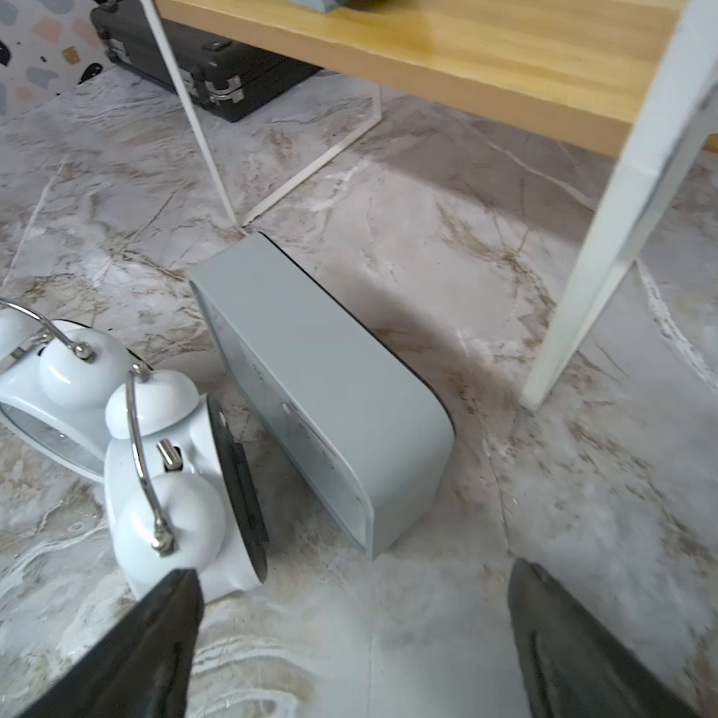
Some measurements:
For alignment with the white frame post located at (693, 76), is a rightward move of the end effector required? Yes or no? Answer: yes
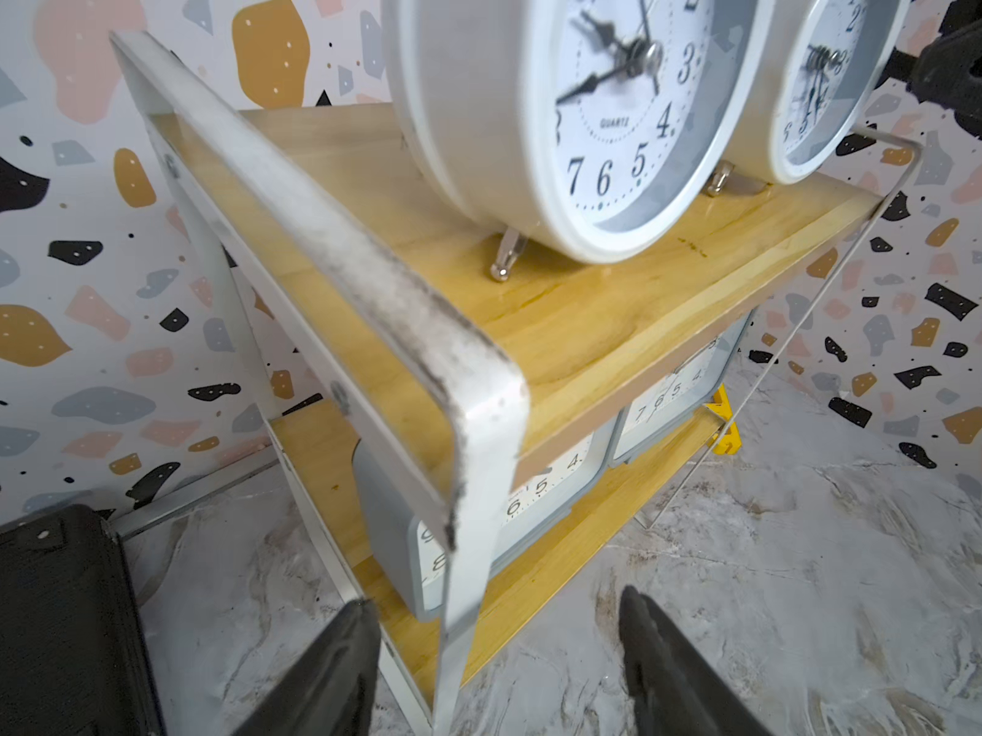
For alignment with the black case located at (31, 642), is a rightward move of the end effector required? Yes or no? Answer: no
